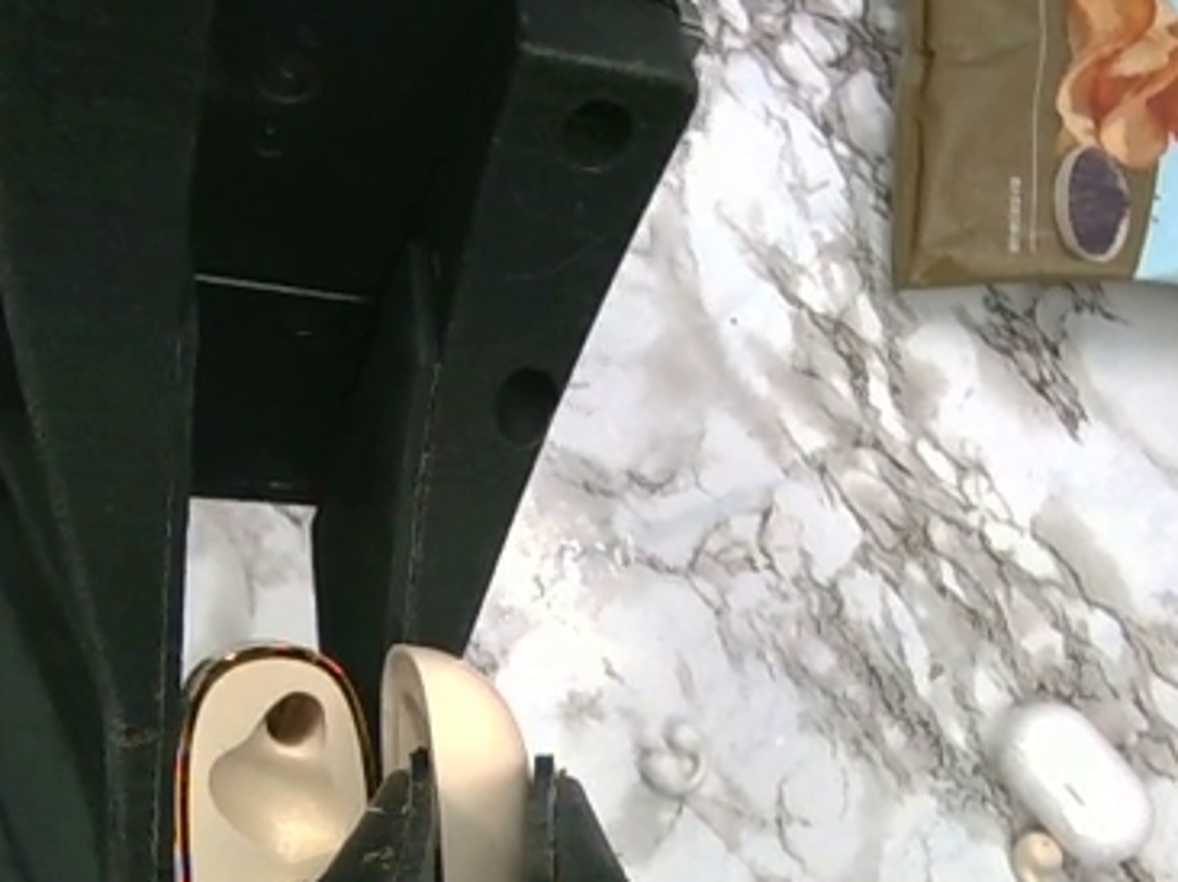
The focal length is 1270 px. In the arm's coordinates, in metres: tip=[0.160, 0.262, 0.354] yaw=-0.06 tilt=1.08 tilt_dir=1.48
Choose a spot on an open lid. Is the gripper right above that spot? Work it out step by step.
Open lid: pixel (461, 819)
Going straight down, the gripper lands at: (491, 794)
Gap right in the picture ≈ -0.003 m
Gap up in the picture ≈ -0.004 m
Picture right, in the arm's axes = (cos(yaw), sin(yaw)) = (cos(-0.06), sin(-0.06)) = (0.998, -0.060)
Picture up, in the arm's axes = (-sin(yaw), cos(yaw)) = (0.060, 0.998)
Move = gap right × picture right + gap up × picture up = -0.003 × (0.998, -0.060) + (-0.004) × (0.060, 0.998) = (-0.003, -0.004) m
New position = tip + move = (0.160, 0.262) + (-0.003, -0.004) = (0.157, 0.258) m
Length of the move = √((-0.003)² + (-0.004)²) = 0.005 m
Lined up (within 0.02 m)? 0.005 < 0.02, so yes
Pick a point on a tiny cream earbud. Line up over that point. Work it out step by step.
Tiny cream earbud: pixel (671, 761)
Going straight down, the gripper lands at: (491, 794)
Gap right in the picture ≈ 0.073 m
Gap up in the picture ≈ 0.038 m
Picture right, in the arm's axes = (cos(yaw), sin(yaw)) = (cos(-0.06), sin(-0.06)) = (0.998, -0.060)
Picture up, in the arm's axes = (-sin(yaw), cos(yaw)) = (0.060, 0.998)
Move = gap right × picture right + gap up × picture up = 0.073 × (0.998, -0.060) + 0.038 × (0.060, 0.998) = (0.075, 0.034) m
New position = tip + move = (0.160, 0.262) + (0.075, 0.034) = (0.235, 0.296) m
Length of the move = √(0.075² + 0.034²) = 0.082 m
Lined up already (within 0.02 m)? 0.082 ≥ 0.02, so no
